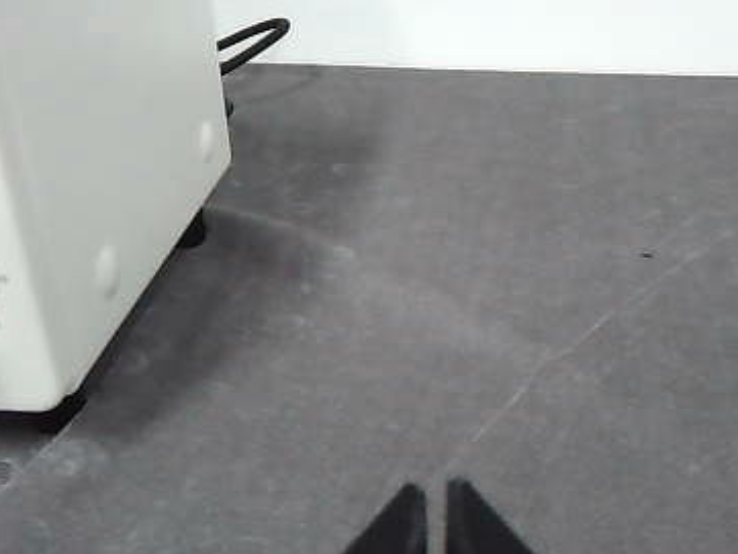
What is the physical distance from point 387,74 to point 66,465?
44.5 cm

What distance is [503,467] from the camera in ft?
1.03

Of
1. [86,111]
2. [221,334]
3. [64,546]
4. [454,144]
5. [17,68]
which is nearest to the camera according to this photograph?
[17,68]

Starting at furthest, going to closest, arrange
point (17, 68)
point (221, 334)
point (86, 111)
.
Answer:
point (221, 334) > point (86, 111) > point (17, 68)

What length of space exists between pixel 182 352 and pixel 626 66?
1.464 feet

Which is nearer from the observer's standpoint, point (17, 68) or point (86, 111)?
point (17, 68)

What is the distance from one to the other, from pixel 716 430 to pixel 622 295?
97mm

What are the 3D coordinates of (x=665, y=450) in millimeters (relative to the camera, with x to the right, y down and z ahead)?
(104, 61, 317)

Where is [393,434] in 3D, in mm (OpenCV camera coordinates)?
(9, 57, 330)

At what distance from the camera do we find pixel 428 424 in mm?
335

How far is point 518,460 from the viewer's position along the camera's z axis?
315mm

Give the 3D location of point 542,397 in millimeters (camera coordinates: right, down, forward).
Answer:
(66, 46, 346)

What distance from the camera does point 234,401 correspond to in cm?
35.0

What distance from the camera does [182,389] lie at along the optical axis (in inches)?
14.09

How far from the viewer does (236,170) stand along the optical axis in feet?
1.77

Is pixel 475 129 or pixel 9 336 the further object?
pixel 475 129

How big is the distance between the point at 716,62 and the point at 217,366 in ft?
1.57

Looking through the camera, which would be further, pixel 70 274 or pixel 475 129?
pixel 475 129

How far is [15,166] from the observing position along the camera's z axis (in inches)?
10.65

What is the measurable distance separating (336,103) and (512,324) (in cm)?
29.8

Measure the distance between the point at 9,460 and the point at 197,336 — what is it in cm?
9.1

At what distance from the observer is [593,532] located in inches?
11.20

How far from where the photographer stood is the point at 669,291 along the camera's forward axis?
41.1 cm
